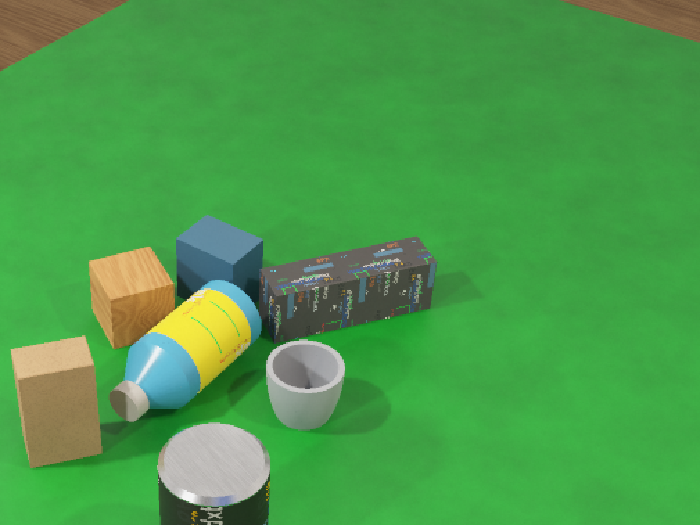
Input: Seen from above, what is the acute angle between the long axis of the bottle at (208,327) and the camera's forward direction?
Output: 29°
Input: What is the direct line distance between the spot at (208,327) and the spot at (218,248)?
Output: 98 millimeters
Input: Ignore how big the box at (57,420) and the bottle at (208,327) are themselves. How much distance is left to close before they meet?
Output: 13 millimeters
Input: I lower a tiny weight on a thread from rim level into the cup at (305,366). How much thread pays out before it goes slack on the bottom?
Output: 46 millimeters
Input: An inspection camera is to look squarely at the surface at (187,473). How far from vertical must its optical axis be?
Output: 0°
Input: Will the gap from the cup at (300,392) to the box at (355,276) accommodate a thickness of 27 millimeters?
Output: yes
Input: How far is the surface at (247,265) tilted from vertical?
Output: 0°
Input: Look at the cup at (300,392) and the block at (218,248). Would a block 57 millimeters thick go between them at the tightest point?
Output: yes
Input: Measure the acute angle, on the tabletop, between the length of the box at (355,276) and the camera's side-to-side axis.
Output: 23°
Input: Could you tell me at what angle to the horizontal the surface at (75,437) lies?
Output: 90°
